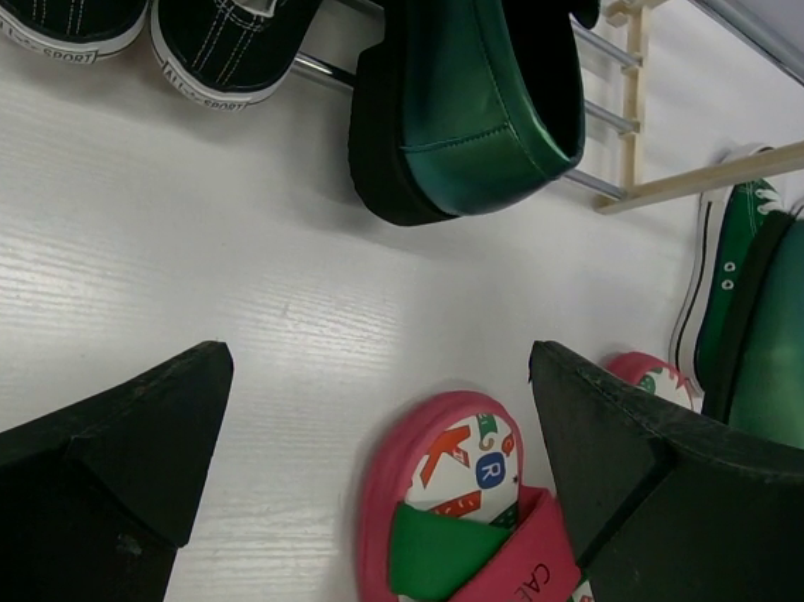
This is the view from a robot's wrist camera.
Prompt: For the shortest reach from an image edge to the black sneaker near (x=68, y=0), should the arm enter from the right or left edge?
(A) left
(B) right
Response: (A)

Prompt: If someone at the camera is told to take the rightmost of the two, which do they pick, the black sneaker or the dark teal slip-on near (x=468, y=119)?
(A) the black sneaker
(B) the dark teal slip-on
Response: (B)

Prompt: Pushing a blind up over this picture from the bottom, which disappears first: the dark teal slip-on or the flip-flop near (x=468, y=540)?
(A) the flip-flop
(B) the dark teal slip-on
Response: (A)

